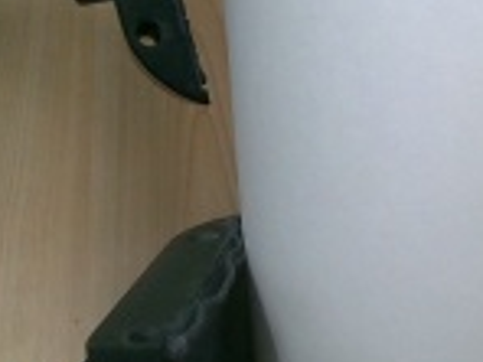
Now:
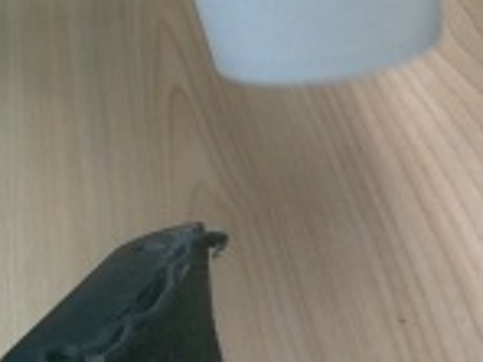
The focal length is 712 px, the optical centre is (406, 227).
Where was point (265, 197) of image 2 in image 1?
hidden
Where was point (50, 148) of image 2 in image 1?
[60, 155]
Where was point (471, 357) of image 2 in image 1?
out of view
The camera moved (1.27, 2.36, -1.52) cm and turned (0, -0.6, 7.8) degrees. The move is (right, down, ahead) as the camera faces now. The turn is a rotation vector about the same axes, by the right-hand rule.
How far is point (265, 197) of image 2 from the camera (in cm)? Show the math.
Match in image 1: hidden, so can't triangulate
Estimated depth ≈ 26.2 cm
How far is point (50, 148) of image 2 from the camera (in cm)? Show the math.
Match in image 1: (60, 155)
Lens distortion: small
Corrected for the turn = (60, 155) rotated by (0, 0.6, -7.8) degrees = (63, 202)
Shift in y = 202 − 148 = 54 px
Pixels from centre = 202 − 227 = -25 px
Depth = (focal length × move down − pixels from centre × move ahead) ÷ shift = (712 × 2.36 − (-25) × (-1.52)) ÷ 54 = (1680.32 − 38) ÷ 54 = 1642.32 ÷ 54 = 30.4 cm
